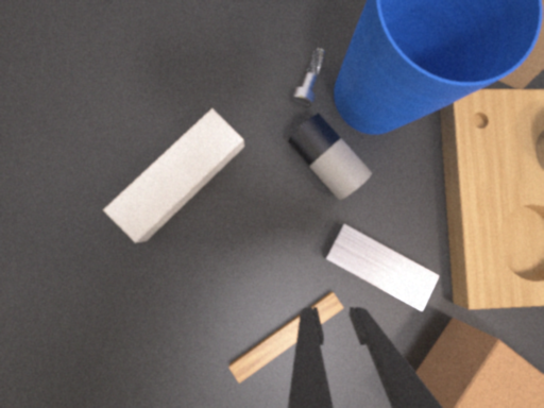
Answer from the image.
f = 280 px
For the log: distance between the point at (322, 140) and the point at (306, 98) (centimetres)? 3.3 centimeters.
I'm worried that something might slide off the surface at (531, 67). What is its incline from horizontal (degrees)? 52°.
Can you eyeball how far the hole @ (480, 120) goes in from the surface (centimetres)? 0.4 centimeters.
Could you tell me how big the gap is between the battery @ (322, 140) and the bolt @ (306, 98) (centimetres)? 0.9 centimeters.
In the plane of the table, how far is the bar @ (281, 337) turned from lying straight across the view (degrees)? 34°.
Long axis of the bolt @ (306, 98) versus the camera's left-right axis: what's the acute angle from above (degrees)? 70°.
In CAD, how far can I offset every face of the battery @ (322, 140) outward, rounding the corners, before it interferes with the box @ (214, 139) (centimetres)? 2.8 centimeters.
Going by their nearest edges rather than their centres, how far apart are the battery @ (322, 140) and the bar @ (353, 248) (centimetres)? 1.6 centimeters.
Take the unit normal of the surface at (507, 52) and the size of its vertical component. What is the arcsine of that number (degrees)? 3°.
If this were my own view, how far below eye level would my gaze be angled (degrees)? 85°.
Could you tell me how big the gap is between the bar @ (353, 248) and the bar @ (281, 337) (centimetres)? 1.7 centimeters.
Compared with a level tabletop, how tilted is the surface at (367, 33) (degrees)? 86°.
